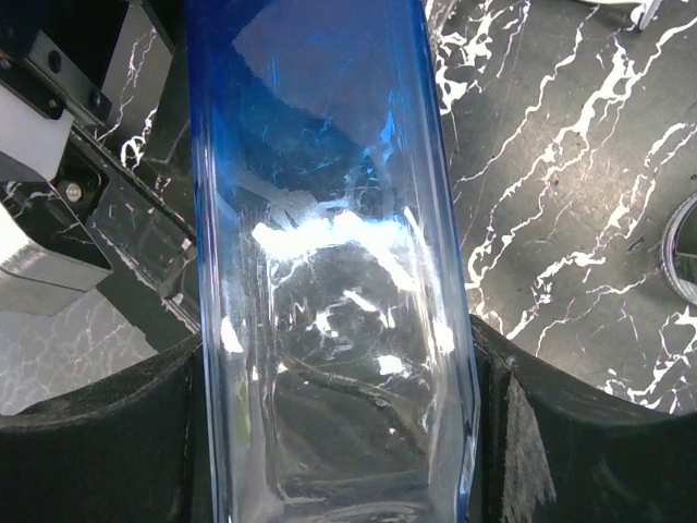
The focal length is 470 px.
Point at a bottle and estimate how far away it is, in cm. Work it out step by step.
Pixel: (342, 384)
Opposite edges: (200, 268), (457, 252)
Apparent size = sqrt((457 - 200)**2 + (268 - 252)**2) = 257 px
Real size ~ 5.8 cm
Depth = focal length * real size / apparent size = 470 * 5.8 / 257 = 10.6 cm
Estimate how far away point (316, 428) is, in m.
0.100
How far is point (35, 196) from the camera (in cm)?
13.4
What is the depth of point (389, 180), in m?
0.108
